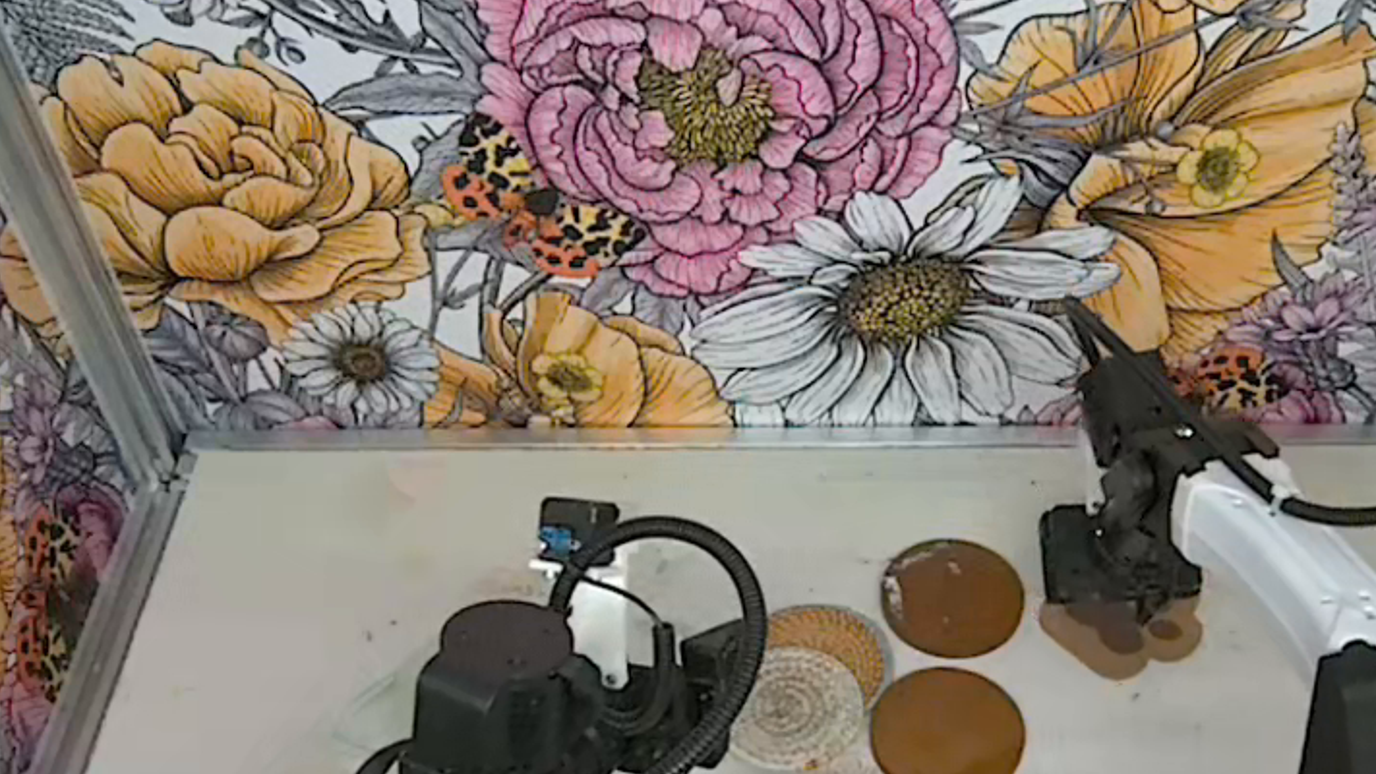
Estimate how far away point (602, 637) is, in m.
0.719
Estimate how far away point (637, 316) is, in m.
1.195
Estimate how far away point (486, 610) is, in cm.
64.6
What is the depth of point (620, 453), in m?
1.271
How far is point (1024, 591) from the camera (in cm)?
113.8
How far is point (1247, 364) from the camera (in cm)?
124.1
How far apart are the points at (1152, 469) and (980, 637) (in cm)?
27.8
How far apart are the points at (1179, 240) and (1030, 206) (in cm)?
12.6
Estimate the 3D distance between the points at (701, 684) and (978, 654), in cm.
42.0
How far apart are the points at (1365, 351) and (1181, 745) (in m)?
0.399
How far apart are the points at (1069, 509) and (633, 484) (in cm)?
37.5
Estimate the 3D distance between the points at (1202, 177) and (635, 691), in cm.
64.3
